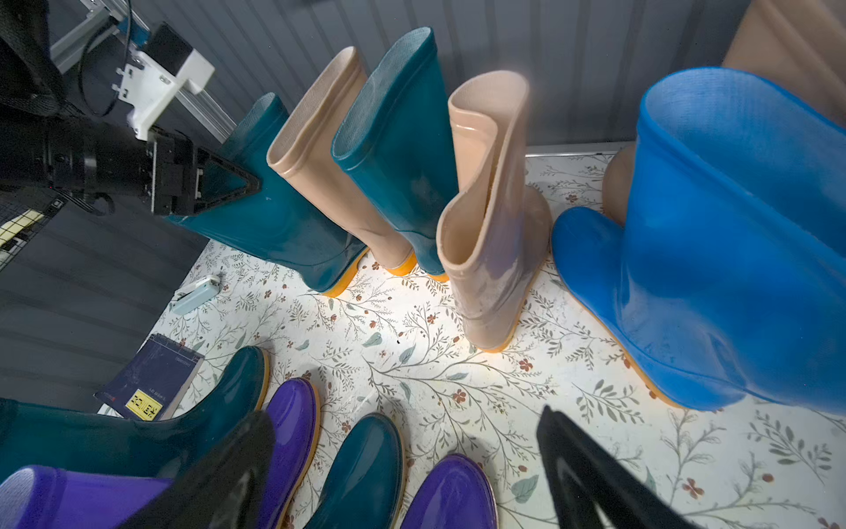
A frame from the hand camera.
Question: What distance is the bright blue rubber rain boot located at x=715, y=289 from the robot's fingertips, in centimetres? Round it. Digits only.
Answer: 19

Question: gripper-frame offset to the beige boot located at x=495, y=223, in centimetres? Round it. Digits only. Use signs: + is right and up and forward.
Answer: (5, 3, 10)

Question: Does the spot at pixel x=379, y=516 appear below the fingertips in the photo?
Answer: yes

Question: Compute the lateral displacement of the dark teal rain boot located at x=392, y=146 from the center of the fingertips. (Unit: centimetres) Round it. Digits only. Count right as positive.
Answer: -2

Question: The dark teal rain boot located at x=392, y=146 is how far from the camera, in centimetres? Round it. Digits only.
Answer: 28

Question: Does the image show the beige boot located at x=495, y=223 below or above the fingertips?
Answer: above

